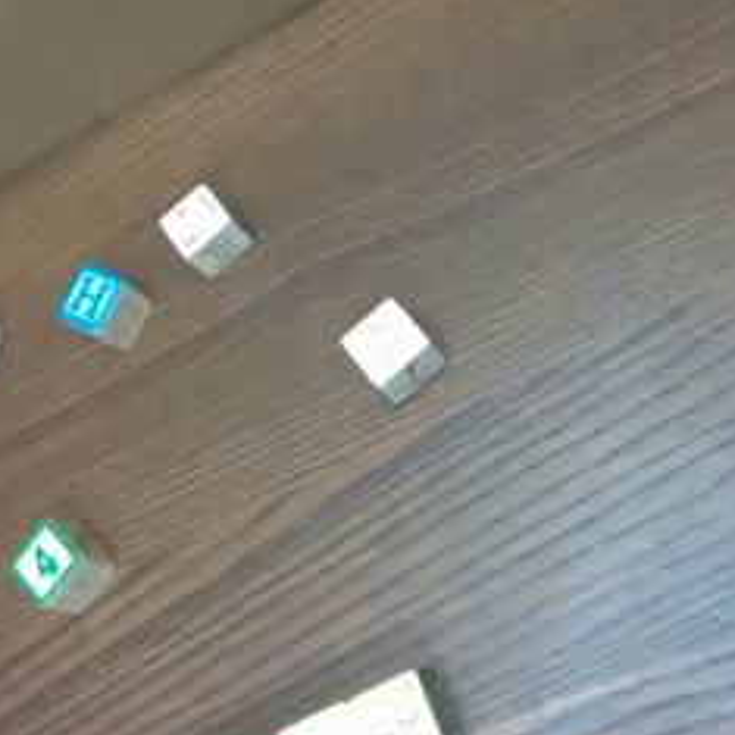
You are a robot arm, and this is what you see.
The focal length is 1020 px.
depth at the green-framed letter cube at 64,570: 18 inches
